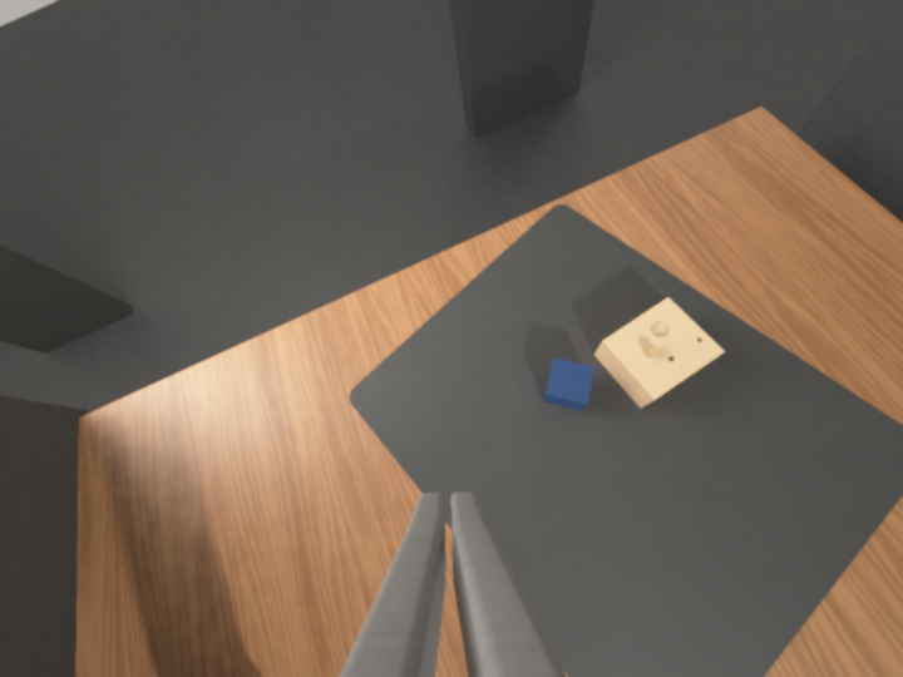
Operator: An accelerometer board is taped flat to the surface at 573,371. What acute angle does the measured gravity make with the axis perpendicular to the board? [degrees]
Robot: Roughly 0 degrees
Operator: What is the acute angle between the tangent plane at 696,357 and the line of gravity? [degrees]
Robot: Roughly 90 degrees
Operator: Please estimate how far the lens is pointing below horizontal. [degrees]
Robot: Roughly 67 degrees
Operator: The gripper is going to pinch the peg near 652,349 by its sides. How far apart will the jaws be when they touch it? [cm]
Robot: Roughly 1 centimeter
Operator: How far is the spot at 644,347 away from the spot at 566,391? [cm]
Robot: Roughly 8 centimeters
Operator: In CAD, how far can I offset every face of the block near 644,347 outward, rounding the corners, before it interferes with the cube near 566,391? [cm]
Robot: Roughly 2 centimeters
